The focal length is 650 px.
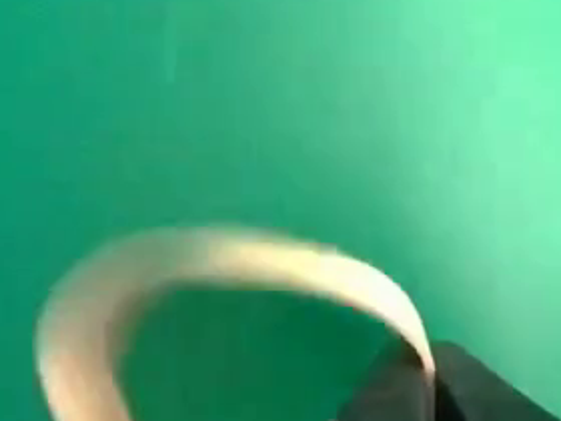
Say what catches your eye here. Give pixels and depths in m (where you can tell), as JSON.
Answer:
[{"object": "tan rubber band", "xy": [199, 277]}, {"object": "strip", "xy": [421, 357], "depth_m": 0.091}]

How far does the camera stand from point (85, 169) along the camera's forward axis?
0.124 metres

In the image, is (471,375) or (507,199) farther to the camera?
(507,199)

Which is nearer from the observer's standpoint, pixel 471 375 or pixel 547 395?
pixel 471 375

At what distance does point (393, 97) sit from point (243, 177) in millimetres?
31

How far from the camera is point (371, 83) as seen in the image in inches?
4.68

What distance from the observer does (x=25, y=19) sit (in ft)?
0.419

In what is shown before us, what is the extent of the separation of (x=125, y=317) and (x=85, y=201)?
22 millimetres

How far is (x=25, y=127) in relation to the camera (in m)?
0.126

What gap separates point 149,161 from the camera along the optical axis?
0.123 metres

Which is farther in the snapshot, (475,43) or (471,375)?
(475,43)

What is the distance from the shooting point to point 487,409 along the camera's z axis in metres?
0.073

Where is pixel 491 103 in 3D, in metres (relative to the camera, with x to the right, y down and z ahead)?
(0.038, -0.019, 0.116)

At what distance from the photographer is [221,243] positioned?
11.9 centimetres

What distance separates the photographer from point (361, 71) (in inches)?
4.70

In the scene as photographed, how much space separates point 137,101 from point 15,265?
37mm

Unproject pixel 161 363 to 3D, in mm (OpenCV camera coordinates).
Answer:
(-21, 28, 119)

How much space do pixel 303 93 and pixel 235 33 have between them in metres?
0.016
